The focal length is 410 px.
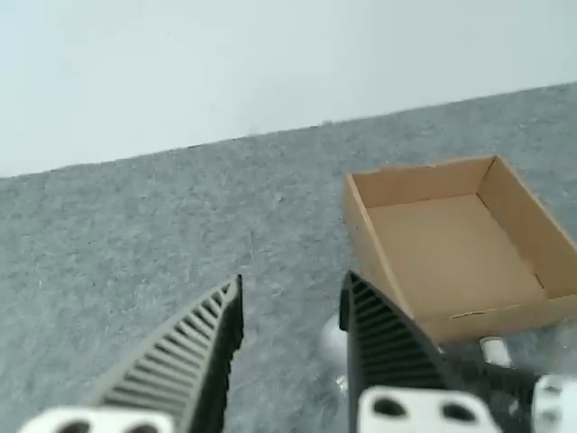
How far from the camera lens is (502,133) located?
16.84 inches

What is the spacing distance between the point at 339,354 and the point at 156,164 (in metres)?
0.252

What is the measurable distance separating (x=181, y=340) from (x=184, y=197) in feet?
0.971

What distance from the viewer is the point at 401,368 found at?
0.085 m

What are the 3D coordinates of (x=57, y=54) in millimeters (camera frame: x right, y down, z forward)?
(-208, -150, 369)

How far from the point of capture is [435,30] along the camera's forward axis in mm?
433

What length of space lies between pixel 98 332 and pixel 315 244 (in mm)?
179

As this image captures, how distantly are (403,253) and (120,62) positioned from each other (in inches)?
12.38

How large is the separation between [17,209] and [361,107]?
1.223ft

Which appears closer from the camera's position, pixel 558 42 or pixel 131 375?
pixel 131 375

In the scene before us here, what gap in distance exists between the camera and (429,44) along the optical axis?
0.444 meters

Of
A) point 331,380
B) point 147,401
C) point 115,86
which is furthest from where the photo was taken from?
point 115,86

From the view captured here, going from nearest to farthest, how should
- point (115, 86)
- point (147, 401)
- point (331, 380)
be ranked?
point (147, 401) < point (331, 380) < point (115, 86)

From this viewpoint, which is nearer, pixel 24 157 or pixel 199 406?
pixel 199 406

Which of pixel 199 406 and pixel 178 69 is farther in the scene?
pixel 178 69

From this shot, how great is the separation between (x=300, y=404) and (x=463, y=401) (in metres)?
0.216

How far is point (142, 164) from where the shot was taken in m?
0.404

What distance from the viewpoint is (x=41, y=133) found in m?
0.414

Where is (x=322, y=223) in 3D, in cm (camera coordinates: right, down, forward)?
(3.1, 0.3, 35.6)

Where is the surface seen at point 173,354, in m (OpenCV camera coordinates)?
(-0.025, 0.030, 0.090)

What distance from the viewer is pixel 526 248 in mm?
335

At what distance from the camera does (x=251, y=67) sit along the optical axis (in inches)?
16.53

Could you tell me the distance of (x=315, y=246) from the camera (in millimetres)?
341
